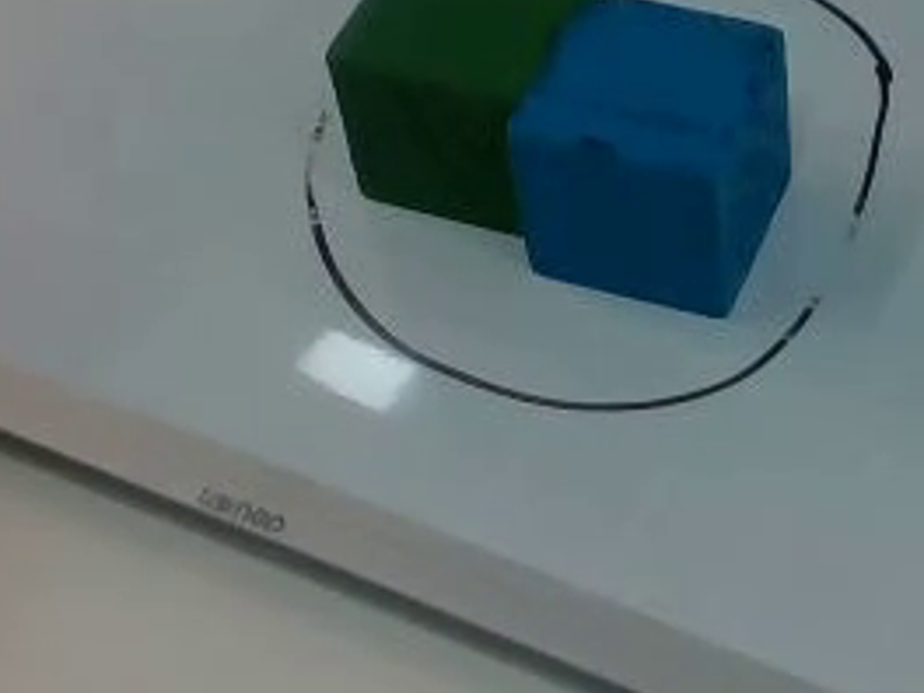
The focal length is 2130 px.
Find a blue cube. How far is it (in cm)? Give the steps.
Pixel: (652, 127)
Endpoints: (618, 291), (681, 8)
Size in pixels = sqrt((681 - 618)**2 + (291 - 8)**2) = 290 px
Real size ~ 6.7 cm
Depth = focal length * real size / size in pixels = 2130 * 6.7 / 290 = 49.2 cm
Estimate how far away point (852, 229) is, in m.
0.514
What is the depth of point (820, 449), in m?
0.472
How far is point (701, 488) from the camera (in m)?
0.467
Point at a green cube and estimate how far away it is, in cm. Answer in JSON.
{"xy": [449, 36], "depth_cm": 49.0}
